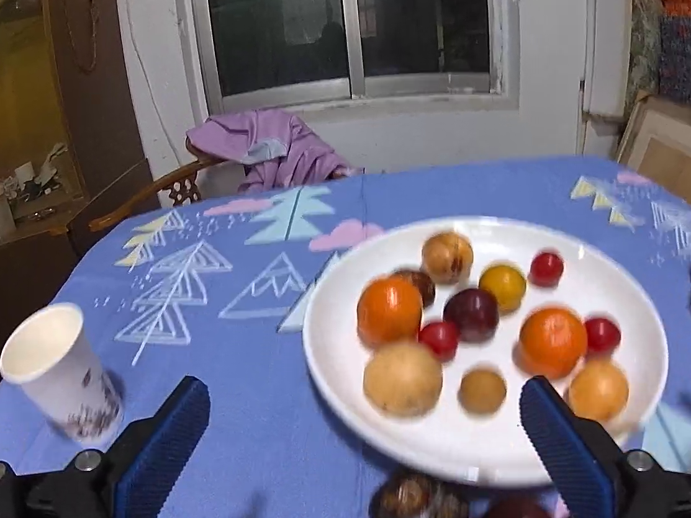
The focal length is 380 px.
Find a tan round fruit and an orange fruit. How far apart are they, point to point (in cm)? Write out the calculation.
Tan round fruit: pixel (401, 379), depth ≈ 20.3 cm
Orange fruit: pixel (388, 312), depth ≈ 23.8 cm
Gap across the image ≈ 3.4 cm
Depth gap = 23.8 − 20.3 = 3.5 cm
Total distance = √(gap across the image² + depth gap²) = √(3.4² + 3.5²) = 4.9 cm
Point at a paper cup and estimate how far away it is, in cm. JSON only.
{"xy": [67, 391], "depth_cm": 17.3}
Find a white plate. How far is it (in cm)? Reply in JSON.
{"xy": [450, 444], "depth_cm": 19.2}
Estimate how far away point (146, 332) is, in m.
0.302
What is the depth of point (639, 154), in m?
1.124
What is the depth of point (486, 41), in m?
1.202
